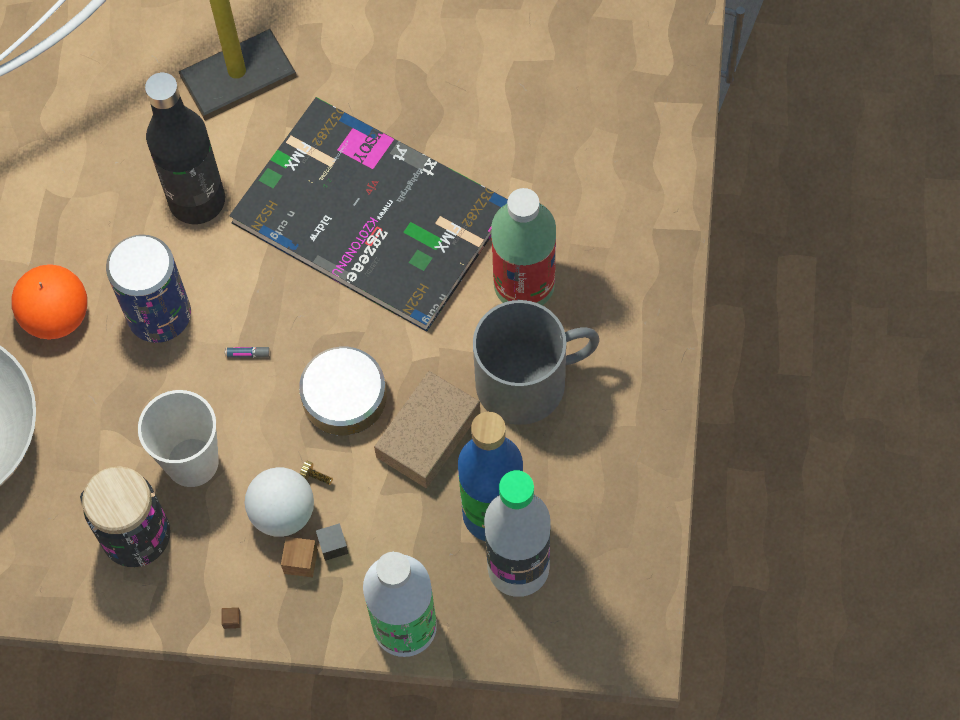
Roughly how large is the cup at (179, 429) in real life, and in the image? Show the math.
Real span: about 9.6 cm
Edge pixels: (152, 400), (216, 469)
Apparent span = sqrt((216 - 152)^2 + (469 - 400)^2) = 94 px
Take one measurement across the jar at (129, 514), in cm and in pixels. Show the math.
Real span: about 6.7 cm
Edge pixels: (93, 533), (158, 500)
Apparent span = sqrt((158 - 93)^2 + (533 - 500)^2) = 73 px
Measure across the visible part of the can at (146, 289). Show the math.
Real span: about 6.4 cm
Edge pixels: (118, 301), (179, 276)
Apparent span = sqrt((179 - 118)^2 + (301 - 276)^2) = 66 px
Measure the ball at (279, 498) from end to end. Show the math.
Real span: about 6.6 cm
Edge pixels: (279, 467), (279, 536)
Apparent span = 536 - 467 = 69 px
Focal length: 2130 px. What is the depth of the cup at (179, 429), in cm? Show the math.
Distance from the camera = focal length * real span / apparent span = 2130 * 9.6 / 94 = 217.5 cm
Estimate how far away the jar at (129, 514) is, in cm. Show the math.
Distance from the camera = focal length * real span / apparent span = 2130 * 6.7 / 73 = 195.5 cm
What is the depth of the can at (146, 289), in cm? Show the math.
Distance from the camera = focal length * real span / apparent span = 2130 * 6.4 / 66 = 206.5 cm
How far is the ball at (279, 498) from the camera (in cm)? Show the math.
Distance from the camera = focal length * real span / apparent span = 2130 * 6.6 / 69 = 203.7 cm
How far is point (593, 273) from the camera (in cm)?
218.3
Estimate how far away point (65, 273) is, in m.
2.131
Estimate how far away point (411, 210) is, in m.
2.197
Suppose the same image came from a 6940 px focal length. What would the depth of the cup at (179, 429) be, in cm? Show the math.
Distance from the camera = focal length * real span / apparent span = 6940 * 9.6 / 94 = 708.8 cm
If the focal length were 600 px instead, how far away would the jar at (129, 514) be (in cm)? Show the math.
Distance from the camera = focal length * real span / apparent span = 600 * 6.7 / 73 = 55.1 cm
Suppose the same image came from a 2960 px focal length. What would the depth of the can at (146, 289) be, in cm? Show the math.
Distance from the camera = focal length * real span / apparent span = 2960 * 6.4 / 66 = 287.0 cm
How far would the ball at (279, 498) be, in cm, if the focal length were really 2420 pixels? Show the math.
Distance from the camera = focal length * real span / apparent span = 2420 * 6.6 / 69 = 231.5 cm
